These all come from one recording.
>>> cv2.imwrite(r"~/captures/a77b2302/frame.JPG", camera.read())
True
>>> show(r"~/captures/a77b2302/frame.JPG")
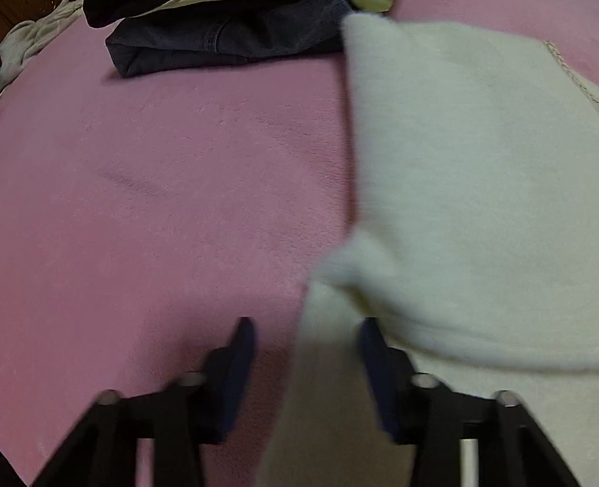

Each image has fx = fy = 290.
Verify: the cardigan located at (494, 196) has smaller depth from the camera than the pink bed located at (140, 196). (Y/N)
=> Y.
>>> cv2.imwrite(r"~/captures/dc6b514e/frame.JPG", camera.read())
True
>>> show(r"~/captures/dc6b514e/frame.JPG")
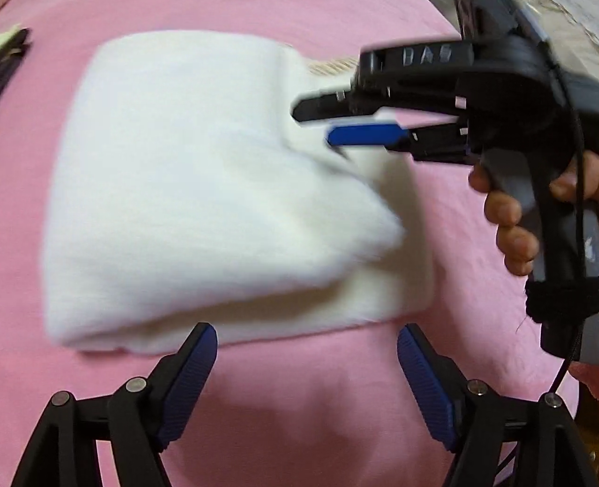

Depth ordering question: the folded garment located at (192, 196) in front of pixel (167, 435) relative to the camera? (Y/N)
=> N.
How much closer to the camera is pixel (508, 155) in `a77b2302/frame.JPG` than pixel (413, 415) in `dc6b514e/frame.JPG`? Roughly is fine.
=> 8 cm.
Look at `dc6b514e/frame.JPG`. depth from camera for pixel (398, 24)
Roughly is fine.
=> 44 cm.
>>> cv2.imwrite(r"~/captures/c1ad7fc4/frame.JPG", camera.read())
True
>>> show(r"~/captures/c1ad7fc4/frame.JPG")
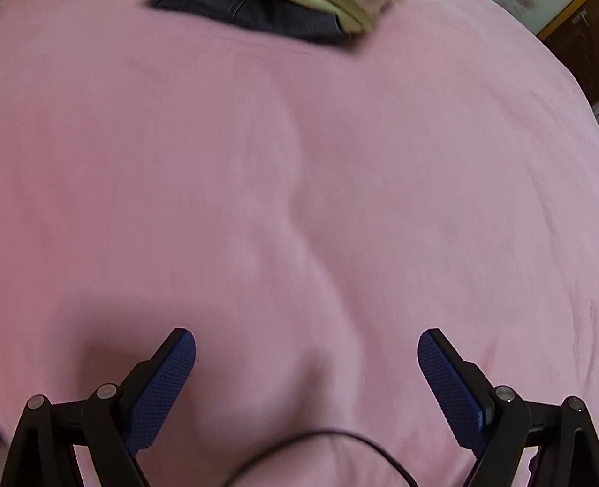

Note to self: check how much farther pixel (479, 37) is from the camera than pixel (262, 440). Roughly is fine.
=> 26 cm.
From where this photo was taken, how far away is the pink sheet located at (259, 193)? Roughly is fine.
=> 19 cm.
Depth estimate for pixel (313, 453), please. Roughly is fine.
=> 15 cm.
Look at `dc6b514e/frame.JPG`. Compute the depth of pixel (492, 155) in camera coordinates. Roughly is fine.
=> 12 cm.
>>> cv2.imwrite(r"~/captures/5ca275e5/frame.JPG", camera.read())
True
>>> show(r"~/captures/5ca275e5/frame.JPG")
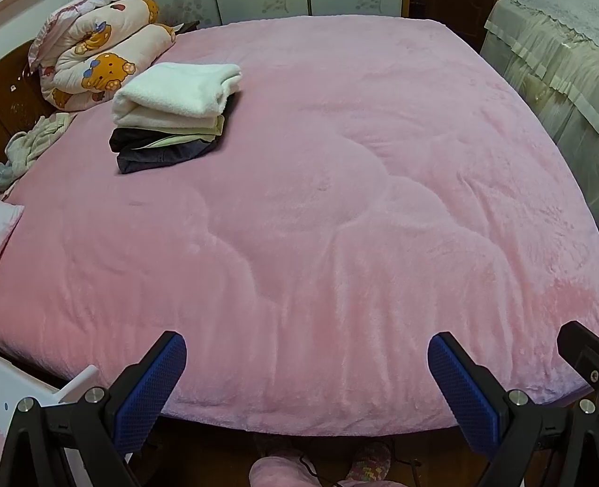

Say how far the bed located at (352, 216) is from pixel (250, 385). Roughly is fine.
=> 31 cm.
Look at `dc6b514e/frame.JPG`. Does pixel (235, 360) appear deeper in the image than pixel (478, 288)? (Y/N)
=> N.
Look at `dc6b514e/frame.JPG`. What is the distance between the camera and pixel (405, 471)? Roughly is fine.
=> 20 cm.
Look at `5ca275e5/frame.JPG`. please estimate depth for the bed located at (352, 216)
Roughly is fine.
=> 47 cm.
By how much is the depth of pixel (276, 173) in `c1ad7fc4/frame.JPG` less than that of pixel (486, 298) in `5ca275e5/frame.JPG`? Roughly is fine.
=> 18 cm.
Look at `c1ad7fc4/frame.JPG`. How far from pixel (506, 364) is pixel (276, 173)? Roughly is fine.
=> 25 cm.
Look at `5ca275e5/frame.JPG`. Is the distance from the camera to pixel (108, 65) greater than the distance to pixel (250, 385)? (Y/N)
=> Y.
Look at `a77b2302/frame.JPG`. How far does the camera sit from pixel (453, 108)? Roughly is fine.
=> 15 cm.
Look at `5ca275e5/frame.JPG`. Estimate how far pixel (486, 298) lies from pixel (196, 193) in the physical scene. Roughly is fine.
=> 55 cm.
